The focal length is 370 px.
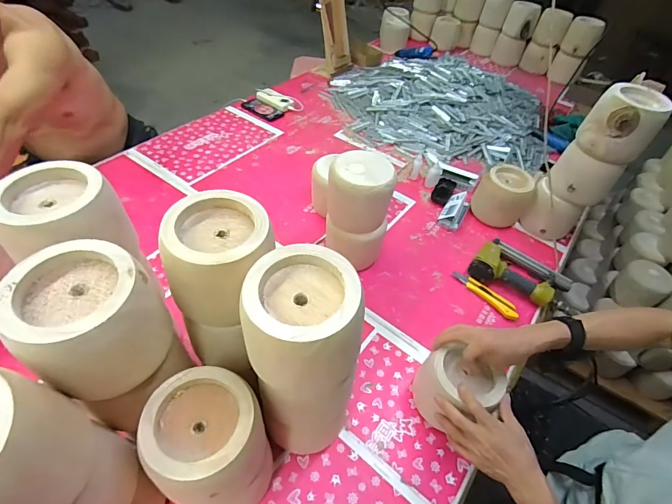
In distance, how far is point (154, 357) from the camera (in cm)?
43.1

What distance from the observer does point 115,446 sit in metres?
0.412

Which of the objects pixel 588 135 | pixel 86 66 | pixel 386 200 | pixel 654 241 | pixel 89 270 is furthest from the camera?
pixel 654 241

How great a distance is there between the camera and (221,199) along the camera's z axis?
47.5 centimetres

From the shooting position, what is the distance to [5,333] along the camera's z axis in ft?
1.074

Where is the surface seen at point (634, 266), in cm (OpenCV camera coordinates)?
(96.8, 4.7, 121.2)

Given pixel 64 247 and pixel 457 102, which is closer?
pixel 64 247

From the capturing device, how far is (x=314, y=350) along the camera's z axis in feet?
1.170

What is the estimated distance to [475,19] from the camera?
1.859m

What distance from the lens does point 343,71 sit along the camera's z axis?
1.656m

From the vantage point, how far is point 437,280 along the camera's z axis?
2.992ft

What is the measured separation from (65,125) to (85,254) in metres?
0.885

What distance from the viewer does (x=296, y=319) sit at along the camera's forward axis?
0.379 metres

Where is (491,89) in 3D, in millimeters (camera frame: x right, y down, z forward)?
(603, -631, 1449)

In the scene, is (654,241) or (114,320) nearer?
(114,320)

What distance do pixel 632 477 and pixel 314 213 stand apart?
0.821 m

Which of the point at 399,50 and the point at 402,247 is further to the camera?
the point at 399,50

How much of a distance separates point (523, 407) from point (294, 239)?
70.5 cm

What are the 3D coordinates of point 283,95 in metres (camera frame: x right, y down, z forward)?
(-0.199, -0.593, 1.418)

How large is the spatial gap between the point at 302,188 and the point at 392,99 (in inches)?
22.61

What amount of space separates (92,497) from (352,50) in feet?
5.853

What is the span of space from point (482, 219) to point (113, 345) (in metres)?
0.935

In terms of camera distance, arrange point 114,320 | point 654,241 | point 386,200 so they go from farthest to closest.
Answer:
point 654,241, point 386,200, point 114,320
